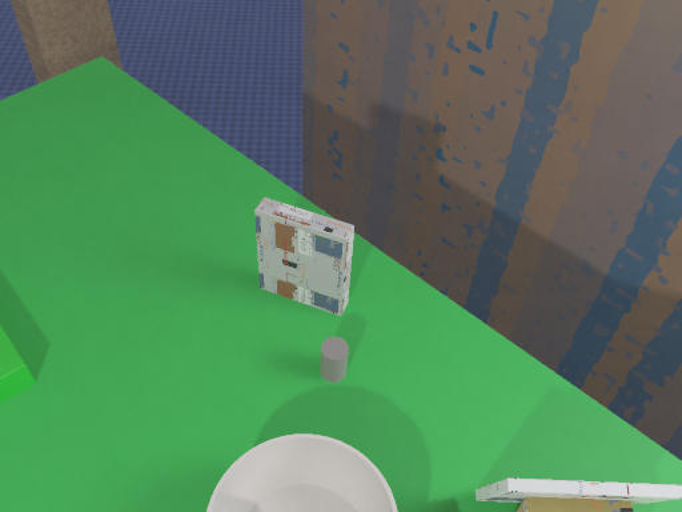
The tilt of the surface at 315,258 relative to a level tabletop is 90 deg.
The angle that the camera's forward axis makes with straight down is 42 deg.
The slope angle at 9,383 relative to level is 90 deg.
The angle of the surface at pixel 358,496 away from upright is 22 deg.
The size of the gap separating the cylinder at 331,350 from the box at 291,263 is 1.6 inches.
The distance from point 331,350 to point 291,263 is 2.9 inches.
